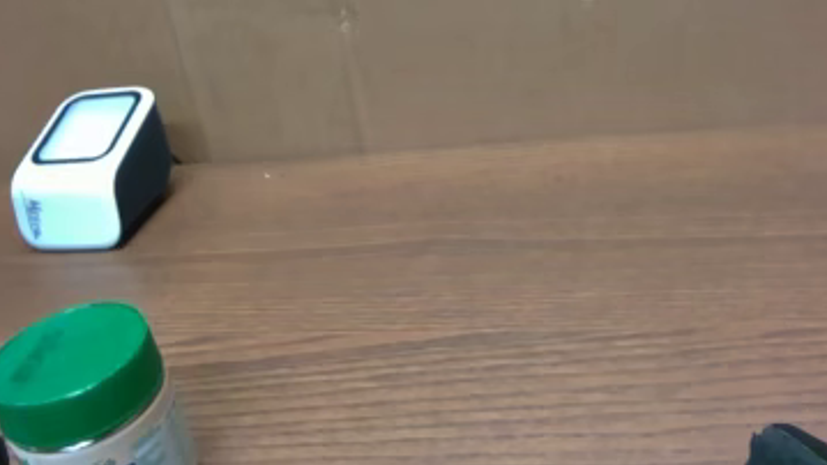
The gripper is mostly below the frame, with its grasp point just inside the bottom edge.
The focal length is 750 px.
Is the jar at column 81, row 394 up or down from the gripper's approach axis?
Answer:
Down
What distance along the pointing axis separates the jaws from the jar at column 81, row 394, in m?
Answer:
0.148 m
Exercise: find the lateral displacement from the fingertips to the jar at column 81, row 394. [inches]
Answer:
Left by 4.6 in
